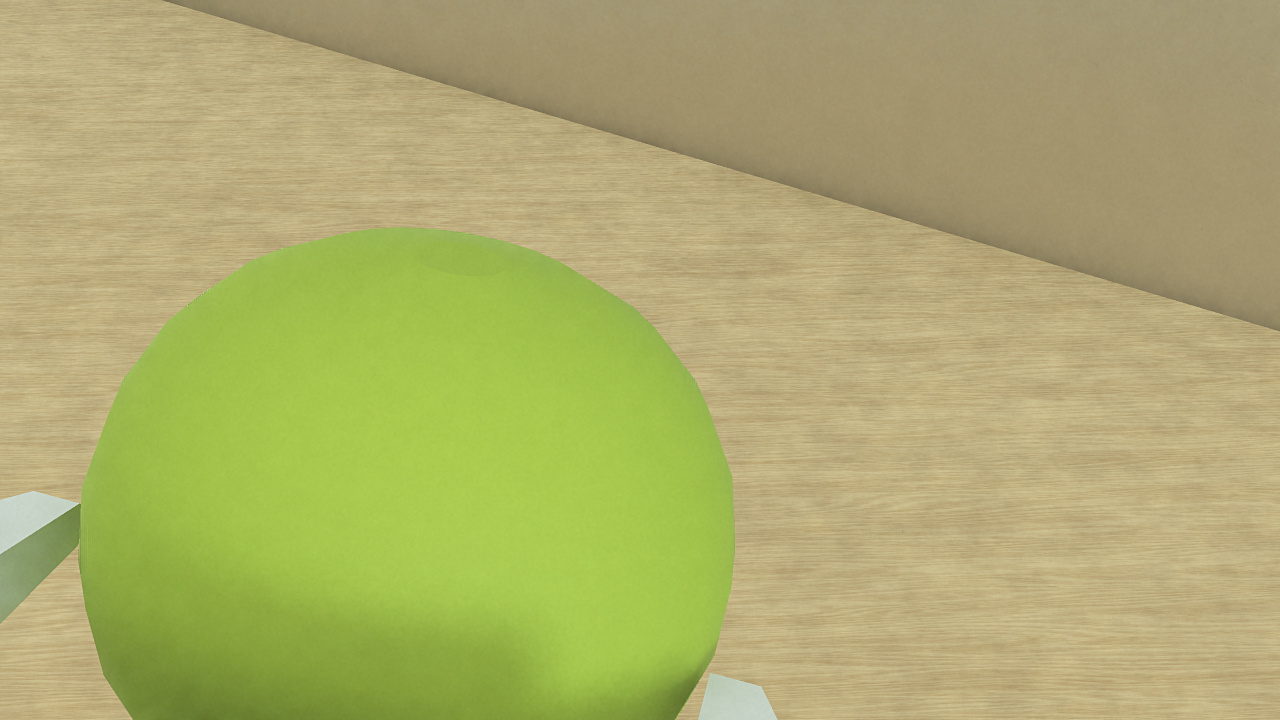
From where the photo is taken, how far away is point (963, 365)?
6.974 feet

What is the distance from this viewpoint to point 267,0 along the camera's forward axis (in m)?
3.07

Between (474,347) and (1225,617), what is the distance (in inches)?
68.25

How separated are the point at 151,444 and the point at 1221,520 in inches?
74.09

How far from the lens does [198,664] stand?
0.15 meters

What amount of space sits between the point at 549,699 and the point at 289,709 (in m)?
0.03

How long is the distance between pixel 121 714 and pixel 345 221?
107.9 centimetres

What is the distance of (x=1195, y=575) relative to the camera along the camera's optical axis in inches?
69.53

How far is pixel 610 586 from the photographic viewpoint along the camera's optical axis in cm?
15.2

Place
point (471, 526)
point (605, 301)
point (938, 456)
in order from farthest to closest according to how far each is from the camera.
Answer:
point (938, 456) > point (605, 301) > point (471, 526)

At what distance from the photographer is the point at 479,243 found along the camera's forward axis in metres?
0.18

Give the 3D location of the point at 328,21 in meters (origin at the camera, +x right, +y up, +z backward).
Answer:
(-0.644, 0.700, -3.004)

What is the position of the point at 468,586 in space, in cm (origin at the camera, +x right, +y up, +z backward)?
(-1.7, -2.3, -14.5)

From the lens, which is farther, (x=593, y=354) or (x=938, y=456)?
(x=938, y=456)

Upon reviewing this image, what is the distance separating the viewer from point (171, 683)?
0.15 meters

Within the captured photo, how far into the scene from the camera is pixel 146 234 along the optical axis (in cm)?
240.7

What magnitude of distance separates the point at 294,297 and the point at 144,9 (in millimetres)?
3324

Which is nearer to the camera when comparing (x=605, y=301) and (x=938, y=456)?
(x=605, y=301)

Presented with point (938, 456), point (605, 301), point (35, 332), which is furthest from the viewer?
point (35, 332)

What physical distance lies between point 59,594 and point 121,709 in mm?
215

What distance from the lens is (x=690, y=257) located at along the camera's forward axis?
2.37 m

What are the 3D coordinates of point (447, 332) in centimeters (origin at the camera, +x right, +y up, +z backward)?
(-2.1, 0.3, -15.5)

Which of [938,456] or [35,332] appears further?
[35,332]
